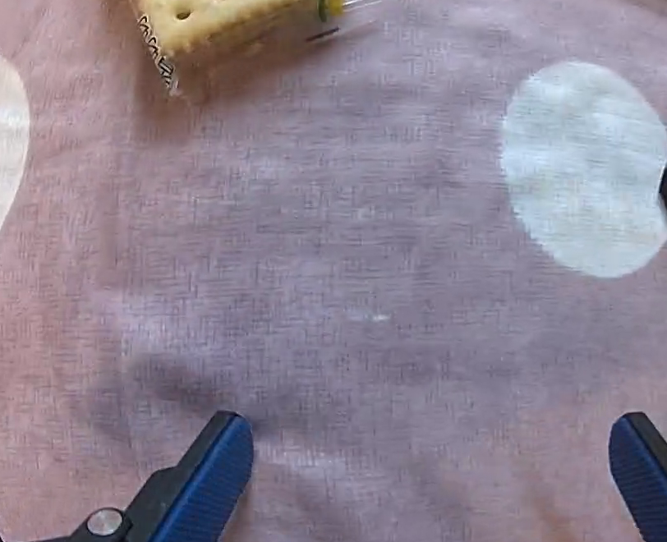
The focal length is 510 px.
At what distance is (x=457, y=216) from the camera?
12.7 cm

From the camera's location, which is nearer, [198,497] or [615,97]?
[198,497]

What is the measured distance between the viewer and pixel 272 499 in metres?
0.115

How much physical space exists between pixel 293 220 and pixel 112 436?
0.230 ft

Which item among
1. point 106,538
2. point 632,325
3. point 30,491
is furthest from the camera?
point 632,325

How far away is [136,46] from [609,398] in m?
0.168

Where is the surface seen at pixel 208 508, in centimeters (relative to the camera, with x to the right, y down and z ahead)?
(-2.7, 4.6, 9.1)

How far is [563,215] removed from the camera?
0.430 feet

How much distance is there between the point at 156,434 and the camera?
113mm

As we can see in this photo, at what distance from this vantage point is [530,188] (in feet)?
0.428

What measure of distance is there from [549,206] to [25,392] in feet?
0.493

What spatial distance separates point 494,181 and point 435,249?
0.026m

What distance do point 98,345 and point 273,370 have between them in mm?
45

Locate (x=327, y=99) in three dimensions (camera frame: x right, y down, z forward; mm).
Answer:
(-3, -44, 126)

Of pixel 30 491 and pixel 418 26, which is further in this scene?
pixel 418 26

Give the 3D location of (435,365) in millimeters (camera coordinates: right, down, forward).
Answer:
(25, 24, 123)

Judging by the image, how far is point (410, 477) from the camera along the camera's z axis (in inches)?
4.68

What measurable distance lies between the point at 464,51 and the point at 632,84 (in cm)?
6.2

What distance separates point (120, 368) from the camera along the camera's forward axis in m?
0.114

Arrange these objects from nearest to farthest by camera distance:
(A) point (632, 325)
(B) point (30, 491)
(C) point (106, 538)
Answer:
(C) point (106, 538), (B) point (30, 491), (A) point (632, 325)

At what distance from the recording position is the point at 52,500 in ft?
0.351

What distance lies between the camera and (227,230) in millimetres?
120

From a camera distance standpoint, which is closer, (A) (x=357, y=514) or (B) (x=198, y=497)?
(B) (x=198, y=497)
